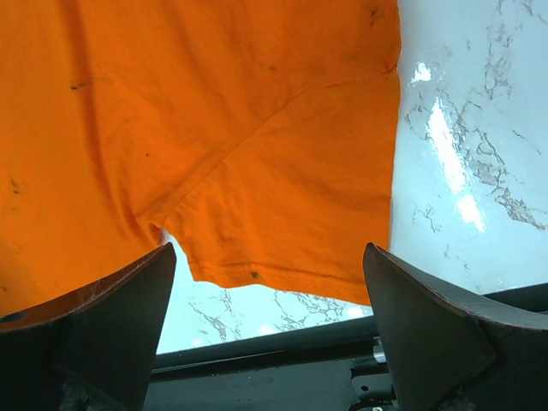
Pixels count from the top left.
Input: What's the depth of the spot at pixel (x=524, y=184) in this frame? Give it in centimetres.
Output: 19.6 centimetres
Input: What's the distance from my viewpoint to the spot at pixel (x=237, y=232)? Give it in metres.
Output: 0.266 metres
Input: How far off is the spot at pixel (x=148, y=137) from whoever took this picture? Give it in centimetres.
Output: 25.4 centimetres
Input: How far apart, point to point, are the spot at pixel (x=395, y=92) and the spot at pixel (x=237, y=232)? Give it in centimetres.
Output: 15.1 centimetres
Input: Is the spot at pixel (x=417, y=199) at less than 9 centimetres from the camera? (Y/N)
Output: N
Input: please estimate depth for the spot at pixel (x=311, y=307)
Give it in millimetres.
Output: 281 millimetres
